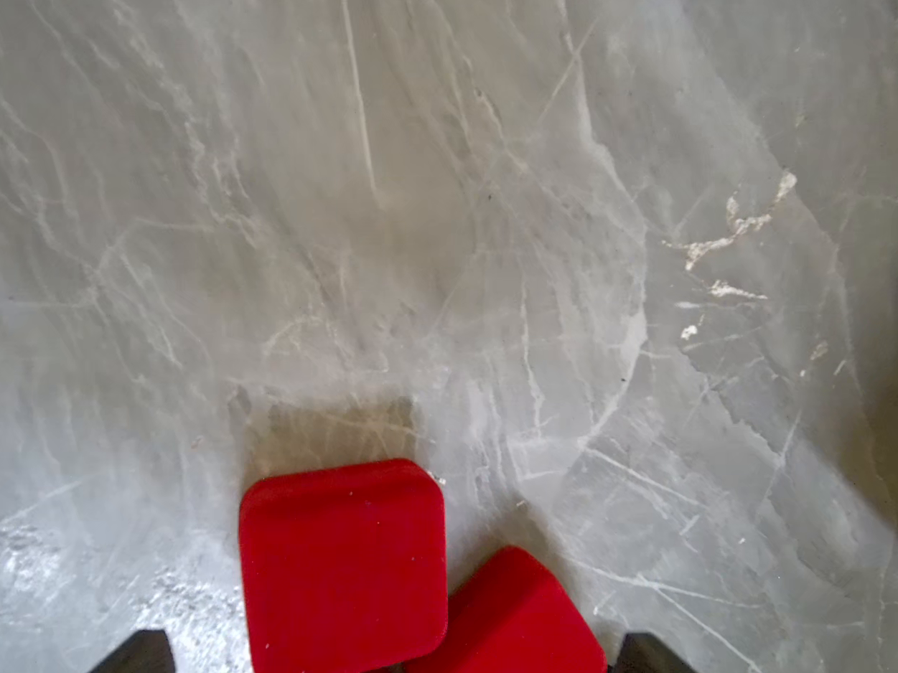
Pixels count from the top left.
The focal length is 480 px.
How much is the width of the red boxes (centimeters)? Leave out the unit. 5.8
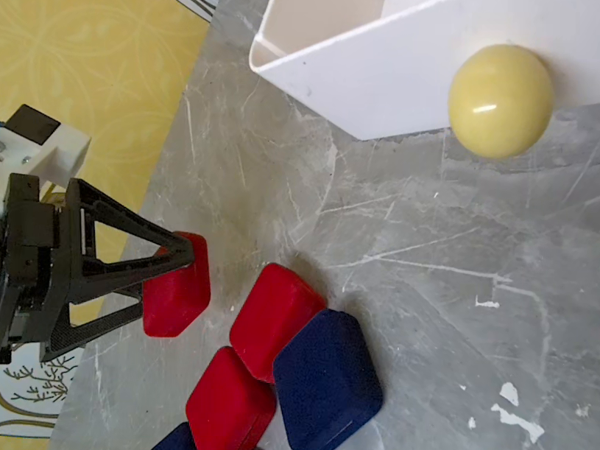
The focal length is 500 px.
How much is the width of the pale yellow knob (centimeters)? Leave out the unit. 2.7
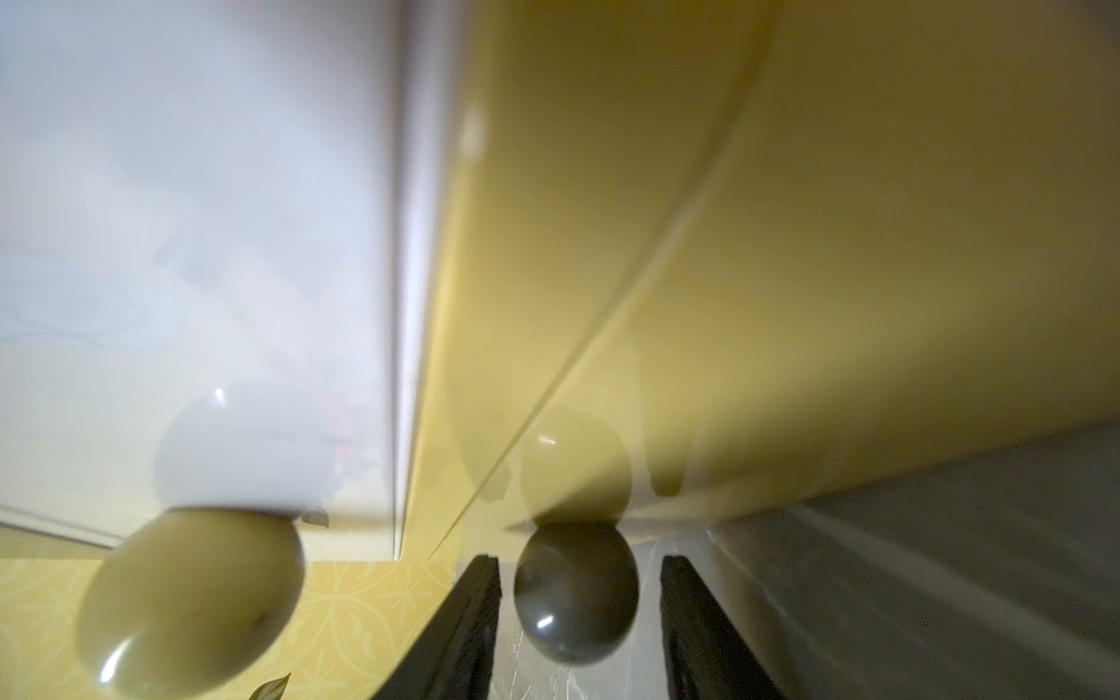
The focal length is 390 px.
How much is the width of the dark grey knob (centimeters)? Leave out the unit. 2.8
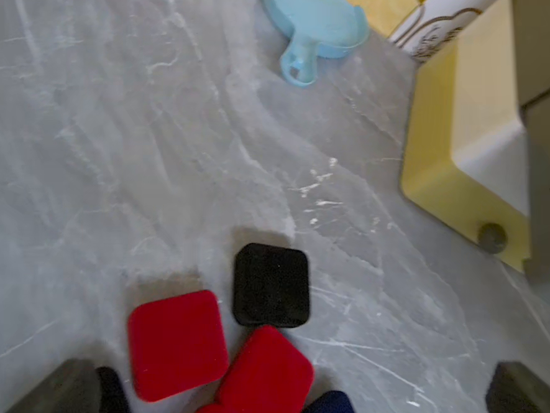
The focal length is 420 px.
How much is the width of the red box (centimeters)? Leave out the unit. 6.0
